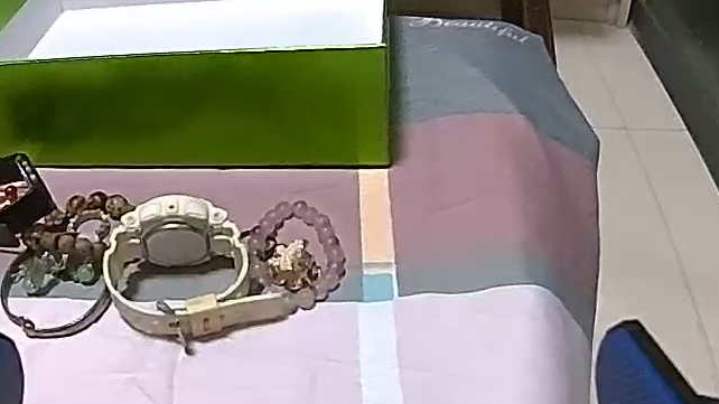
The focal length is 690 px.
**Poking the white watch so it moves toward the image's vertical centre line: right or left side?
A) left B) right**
A

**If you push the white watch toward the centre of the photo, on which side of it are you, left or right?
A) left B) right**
A

